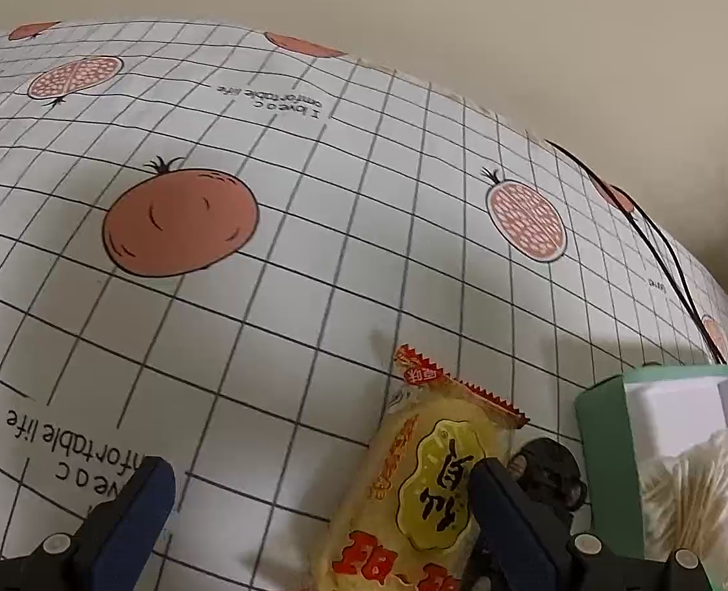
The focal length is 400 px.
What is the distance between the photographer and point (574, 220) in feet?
0.850

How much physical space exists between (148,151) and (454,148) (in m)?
0.186

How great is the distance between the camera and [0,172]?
143 mm

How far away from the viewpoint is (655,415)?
190 millimetres

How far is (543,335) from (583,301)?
5.3cm

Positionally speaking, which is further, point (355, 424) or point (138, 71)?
point (138, 71)

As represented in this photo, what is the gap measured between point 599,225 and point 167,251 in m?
0.296

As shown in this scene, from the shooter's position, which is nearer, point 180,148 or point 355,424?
point 355,424

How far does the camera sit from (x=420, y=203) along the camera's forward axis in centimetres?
20.8

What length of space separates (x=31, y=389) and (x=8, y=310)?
0.039m

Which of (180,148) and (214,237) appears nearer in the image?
(214,237)

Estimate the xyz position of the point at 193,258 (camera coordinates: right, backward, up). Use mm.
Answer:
(-68, -151, 17)

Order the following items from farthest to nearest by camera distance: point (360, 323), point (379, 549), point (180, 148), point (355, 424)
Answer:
point (180, 148) → point (360, 323) → point (355, 424) → point (379, 549)

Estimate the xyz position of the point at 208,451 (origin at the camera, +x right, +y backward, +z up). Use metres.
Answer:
(-0.051, -0.116, -0.050)

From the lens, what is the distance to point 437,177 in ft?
0.741

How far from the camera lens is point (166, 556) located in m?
0.094

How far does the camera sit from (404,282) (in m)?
0.176

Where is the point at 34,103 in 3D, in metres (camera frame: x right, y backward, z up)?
(-0.212, -0.176, 0.143)

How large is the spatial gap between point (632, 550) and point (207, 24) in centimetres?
43.5

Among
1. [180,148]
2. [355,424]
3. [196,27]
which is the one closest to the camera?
[355,424]

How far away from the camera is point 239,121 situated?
204 millimetres

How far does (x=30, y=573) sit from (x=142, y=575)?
5.7 centimetres

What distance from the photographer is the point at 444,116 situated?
27.0 centimetres
